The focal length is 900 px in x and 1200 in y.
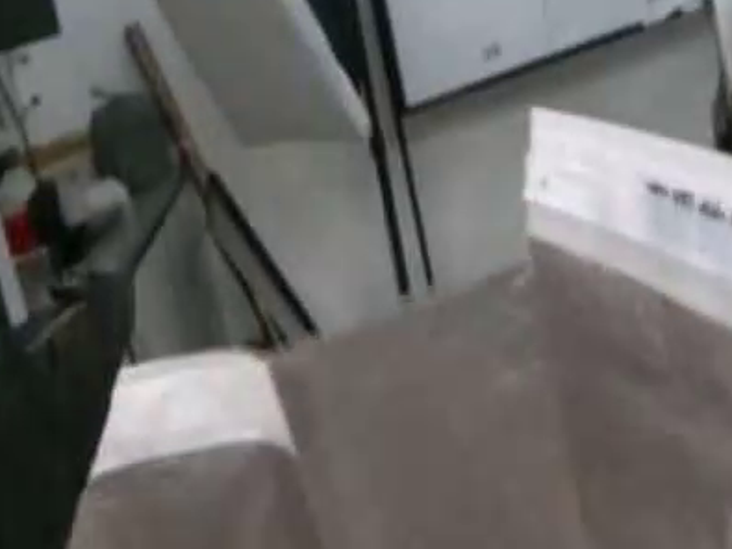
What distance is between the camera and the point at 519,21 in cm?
268.4

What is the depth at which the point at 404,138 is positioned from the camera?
272.8 cm

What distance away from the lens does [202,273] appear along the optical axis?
292.0 cm

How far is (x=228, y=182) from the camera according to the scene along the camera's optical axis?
9.649 ft

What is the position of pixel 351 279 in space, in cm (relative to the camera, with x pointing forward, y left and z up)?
(301.5, 4.0, -1.4)

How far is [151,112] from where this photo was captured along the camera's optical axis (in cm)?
264.9

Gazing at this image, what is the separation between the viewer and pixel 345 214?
2977 millimetres

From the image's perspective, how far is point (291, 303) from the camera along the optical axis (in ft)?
9.49

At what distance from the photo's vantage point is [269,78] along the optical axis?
1.78 meters

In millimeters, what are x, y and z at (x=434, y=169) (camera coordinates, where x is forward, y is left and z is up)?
(2934, -231, 252)

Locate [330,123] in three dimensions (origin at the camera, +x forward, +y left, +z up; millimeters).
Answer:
(1740, 61, 214)

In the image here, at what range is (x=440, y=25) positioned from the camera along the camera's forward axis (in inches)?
105.19
